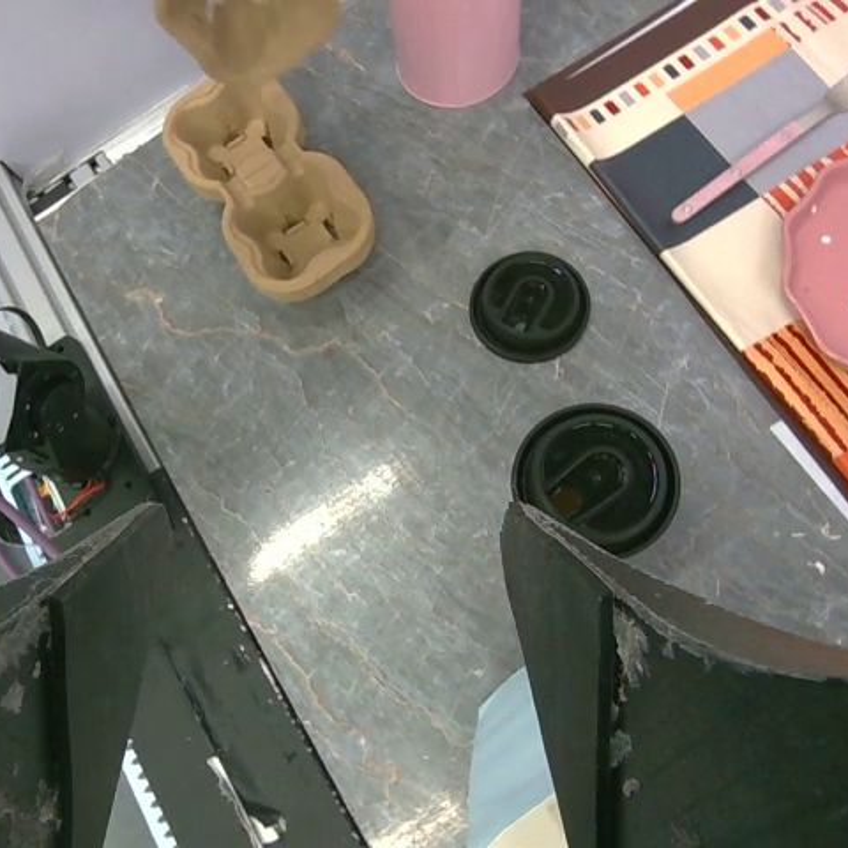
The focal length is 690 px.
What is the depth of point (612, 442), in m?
0.38
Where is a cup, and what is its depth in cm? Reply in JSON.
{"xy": [456, 45], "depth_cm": 52.5}
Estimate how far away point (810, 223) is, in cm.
49.5
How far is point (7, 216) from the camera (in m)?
0.65
